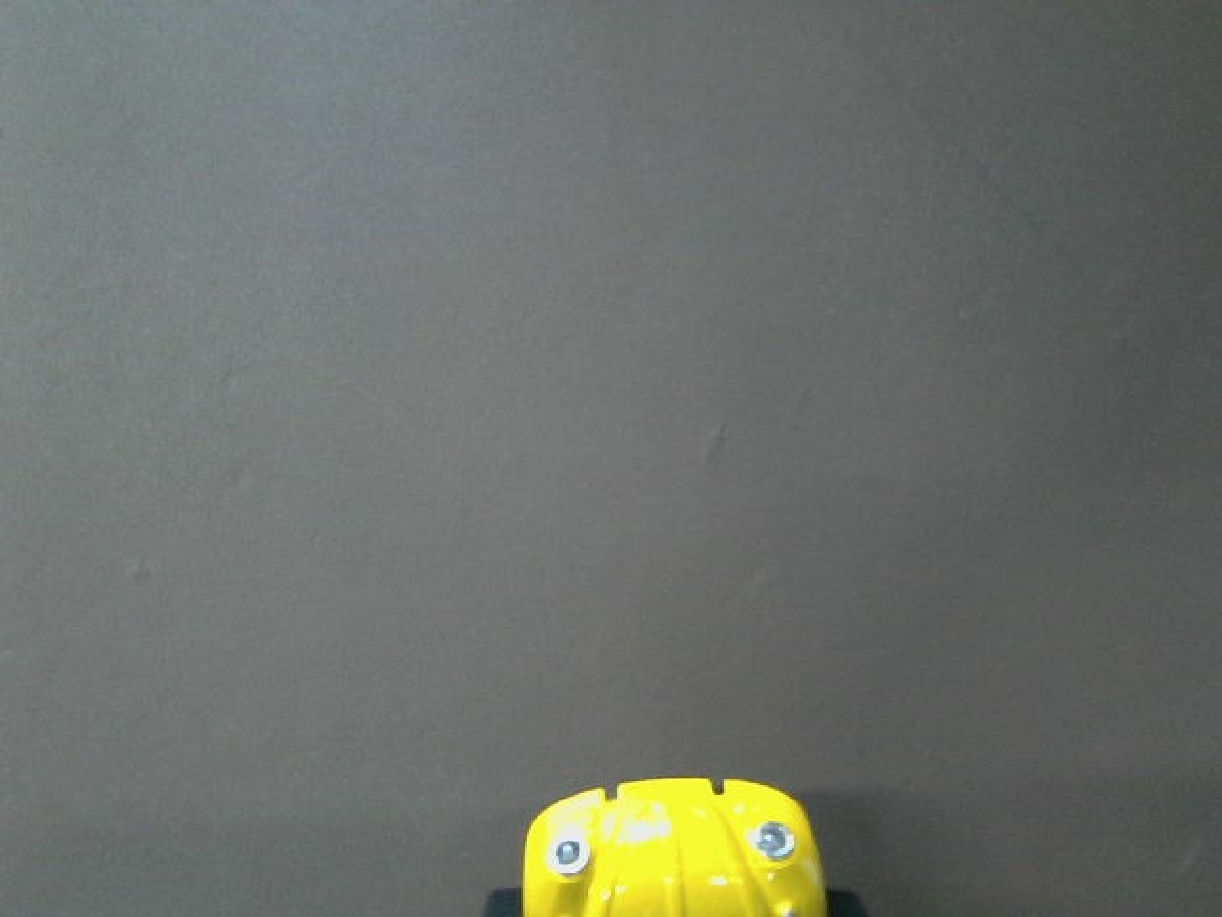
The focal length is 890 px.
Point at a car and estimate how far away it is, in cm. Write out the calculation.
Pixel: (669, 845)
Edges: (526, 847), (816, 847)
Size in pixels = 816 - 526 = 290 px
Real size ≈ 4.5 cm
Distance from the camera = focal length * real size / size in pixels = 890 * 4.5 / 290 = 13.8 cm
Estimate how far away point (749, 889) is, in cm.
12.9
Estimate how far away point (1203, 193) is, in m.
0.195
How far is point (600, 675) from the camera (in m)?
0.187
